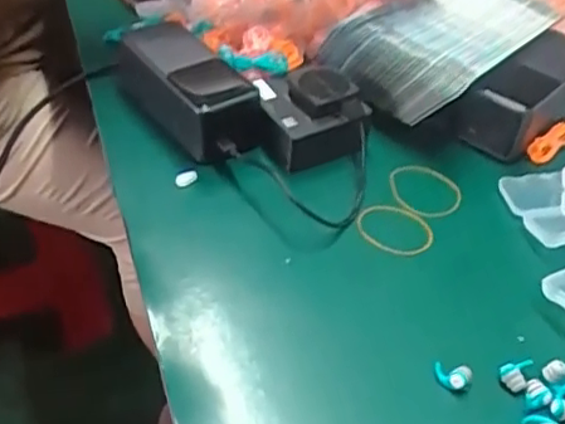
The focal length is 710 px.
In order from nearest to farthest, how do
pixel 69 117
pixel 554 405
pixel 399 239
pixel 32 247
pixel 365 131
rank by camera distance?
1. pixel 554 405
2. pixel 399 239
3. pixel 365 131
4. pixel 69 117
5. pixel 32 247

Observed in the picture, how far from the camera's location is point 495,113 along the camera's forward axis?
52.0 centimetres

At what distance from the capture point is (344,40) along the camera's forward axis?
1.792 ft

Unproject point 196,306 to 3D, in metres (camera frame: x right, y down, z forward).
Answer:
(-0.051, 0.056, 0.422)

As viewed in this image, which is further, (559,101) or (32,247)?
(32,247)

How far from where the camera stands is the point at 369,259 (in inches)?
18.28

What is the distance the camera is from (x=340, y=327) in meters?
0.427

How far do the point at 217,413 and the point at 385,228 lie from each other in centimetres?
17.6

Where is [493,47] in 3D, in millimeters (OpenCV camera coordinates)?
(159, -124, 543)

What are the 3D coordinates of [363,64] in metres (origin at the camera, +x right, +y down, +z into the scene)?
(0.061, -0.111, 0.540)

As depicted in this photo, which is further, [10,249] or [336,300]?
[10,249]

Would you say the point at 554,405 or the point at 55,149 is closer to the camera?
the point at 554,405

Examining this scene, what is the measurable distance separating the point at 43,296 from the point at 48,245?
0.118 m

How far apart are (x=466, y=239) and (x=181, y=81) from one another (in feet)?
0.772

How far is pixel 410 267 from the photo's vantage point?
0.464 m

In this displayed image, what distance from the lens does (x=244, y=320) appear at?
0.418 meters

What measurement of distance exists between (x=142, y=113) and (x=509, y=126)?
0.283 metres

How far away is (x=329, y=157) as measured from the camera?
1.724ft

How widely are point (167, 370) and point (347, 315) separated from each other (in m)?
0.117

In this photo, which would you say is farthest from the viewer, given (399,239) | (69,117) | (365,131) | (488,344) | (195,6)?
(69,117)

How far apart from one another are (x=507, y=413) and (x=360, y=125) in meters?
0.228

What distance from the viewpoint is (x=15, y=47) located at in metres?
0.828

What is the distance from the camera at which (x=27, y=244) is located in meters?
1.129
